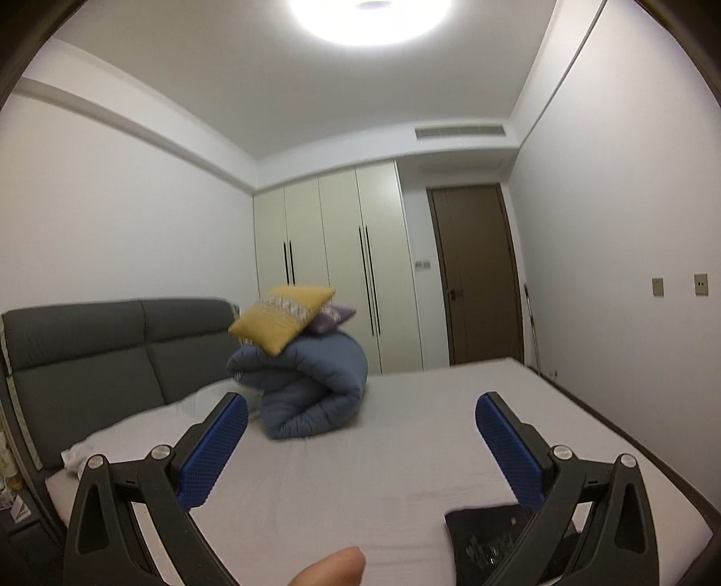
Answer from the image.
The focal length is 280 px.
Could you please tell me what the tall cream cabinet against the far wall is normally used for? It is normally used for storing clothes and other belongings.
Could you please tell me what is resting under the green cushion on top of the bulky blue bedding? There is no green cushion there; the cushions on the blue bedding are yellow and purple, with the yellow one partly over the purple one.
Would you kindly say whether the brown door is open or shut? It is shut.
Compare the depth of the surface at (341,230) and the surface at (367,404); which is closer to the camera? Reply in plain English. The surface at (367,404).
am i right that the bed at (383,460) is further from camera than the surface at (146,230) No
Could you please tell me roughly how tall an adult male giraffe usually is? An adult male giraffe is usually about 5 to 5.5 metres tall.
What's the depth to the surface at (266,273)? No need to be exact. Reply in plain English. Roughly 2.7 m.
